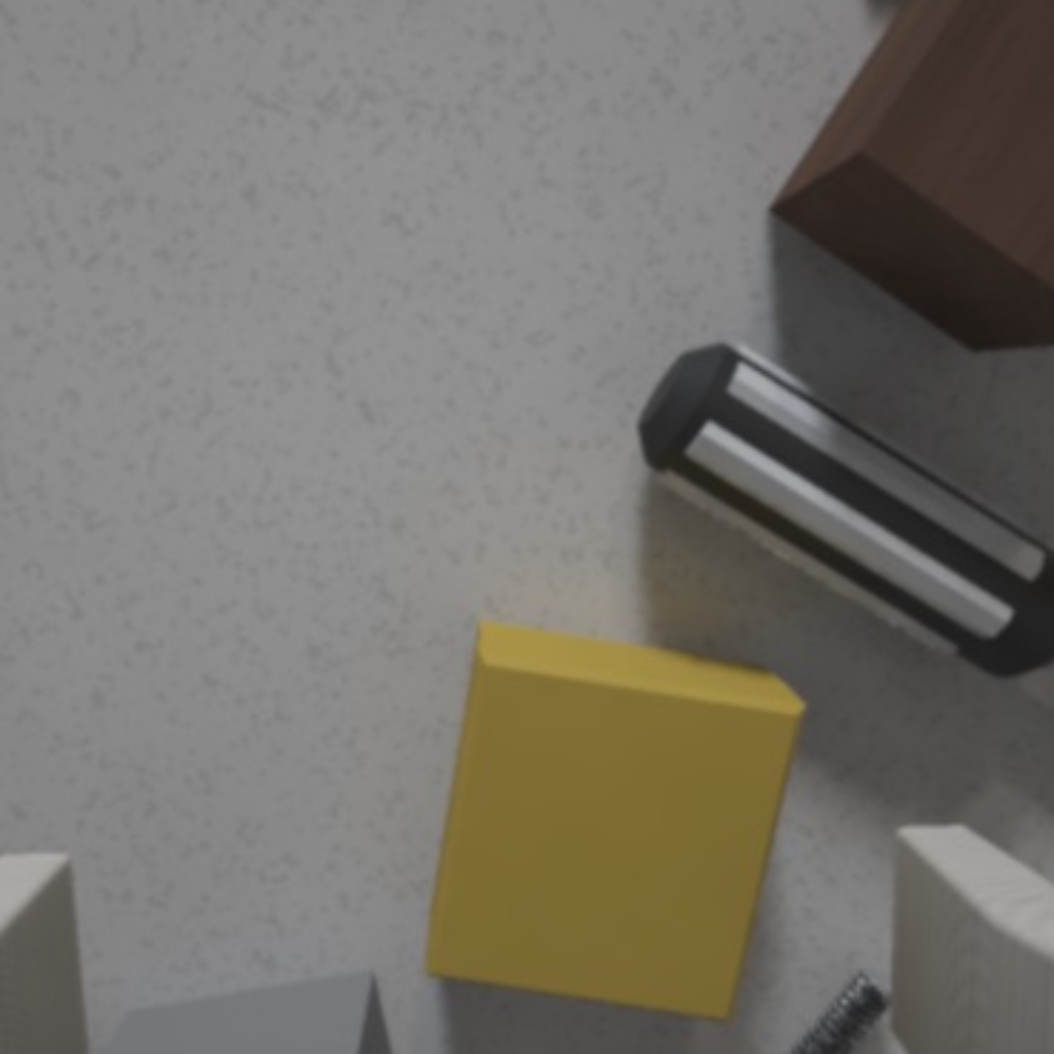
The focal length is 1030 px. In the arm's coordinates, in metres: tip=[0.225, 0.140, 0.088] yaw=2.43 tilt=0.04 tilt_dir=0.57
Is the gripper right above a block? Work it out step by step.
Block: at (609, 821)
Going straight down, the gripper lands at: (485, 893)
Error right in the image ≈ 0.014 m
Error up in the image ≈ 0.008 m
Image right, in the arm's axes = (cos(yaw), sin(yaw)) = (cos(2.43), sin(2.43)) = (-0.757, 0.653)
Image up, in the arm's axes = (-sin(yaw), cos(yaw)) = (-0.653, -0.757)
Move = error right × image right + error up × image up = 0.014 × (-0.757, 0.653) + 0.008 × (-0.653, -0.757) = (-0.016, 0.003) m
Goal = tip + move = (0.225, 0.140) + (-0.016, 0.003) = (0.209, 0.143) m
Distance to move = √((-0.016)² + 0.003²) = 0.016 m
Lined up (within 0.02 m)? 0.016 < 0.02, so yes
